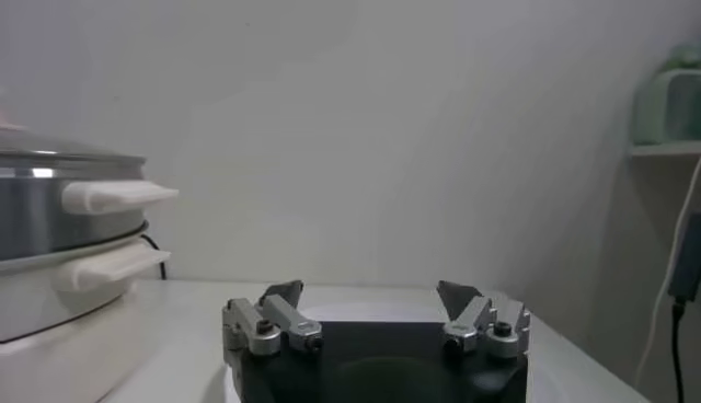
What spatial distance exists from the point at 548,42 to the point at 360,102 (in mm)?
350

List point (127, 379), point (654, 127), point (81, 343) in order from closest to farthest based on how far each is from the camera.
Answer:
point (81, 343)
point (127, 379)
point (654, 127)

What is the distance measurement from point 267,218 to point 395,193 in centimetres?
23.8

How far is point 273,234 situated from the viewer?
2.156 ft

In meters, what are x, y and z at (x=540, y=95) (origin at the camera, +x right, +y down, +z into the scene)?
(0.336, -0.193, 0.643)

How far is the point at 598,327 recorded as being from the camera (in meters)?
0.70

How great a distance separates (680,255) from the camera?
505 millimetres

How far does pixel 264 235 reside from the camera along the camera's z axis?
657 mm

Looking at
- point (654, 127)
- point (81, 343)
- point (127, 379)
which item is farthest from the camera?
point (654, 127)

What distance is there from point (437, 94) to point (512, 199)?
0.780 feet

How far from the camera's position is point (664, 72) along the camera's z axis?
63.2cm

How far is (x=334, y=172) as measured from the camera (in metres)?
0.65

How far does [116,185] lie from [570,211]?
71.0 centimetres

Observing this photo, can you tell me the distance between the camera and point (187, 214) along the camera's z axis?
64.8cm

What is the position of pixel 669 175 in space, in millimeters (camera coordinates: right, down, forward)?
(591, -51, 666)

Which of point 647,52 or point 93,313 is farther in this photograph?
point 647,52

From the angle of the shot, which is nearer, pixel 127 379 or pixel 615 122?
pixel 127 379

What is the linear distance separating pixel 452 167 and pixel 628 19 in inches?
15.81

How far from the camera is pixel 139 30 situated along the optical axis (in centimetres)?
61.4

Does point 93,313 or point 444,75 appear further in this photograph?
point 444,75

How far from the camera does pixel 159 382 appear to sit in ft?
1.15

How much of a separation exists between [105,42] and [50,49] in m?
0.09

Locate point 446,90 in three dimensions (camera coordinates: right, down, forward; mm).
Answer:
(163, -201, 638)
